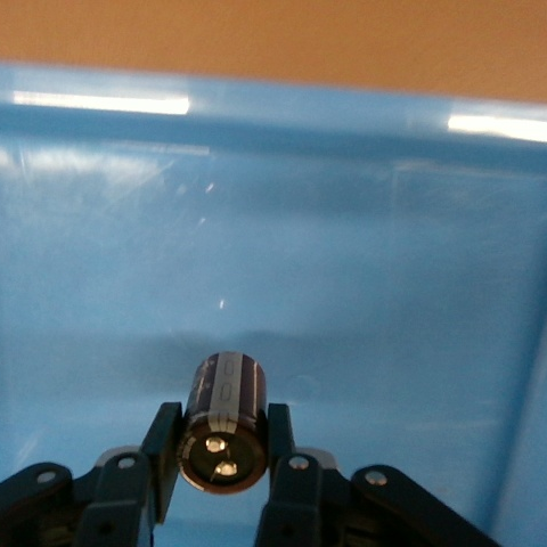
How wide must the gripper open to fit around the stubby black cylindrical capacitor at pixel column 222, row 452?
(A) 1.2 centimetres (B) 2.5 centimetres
B
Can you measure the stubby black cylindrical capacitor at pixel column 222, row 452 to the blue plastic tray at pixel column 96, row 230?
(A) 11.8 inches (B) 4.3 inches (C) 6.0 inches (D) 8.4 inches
B
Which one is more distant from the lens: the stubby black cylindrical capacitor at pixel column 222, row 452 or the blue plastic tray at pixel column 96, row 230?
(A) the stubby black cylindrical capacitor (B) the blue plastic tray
B
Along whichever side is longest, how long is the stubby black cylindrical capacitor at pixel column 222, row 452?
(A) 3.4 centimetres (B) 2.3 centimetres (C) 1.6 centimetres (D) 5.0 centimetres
D
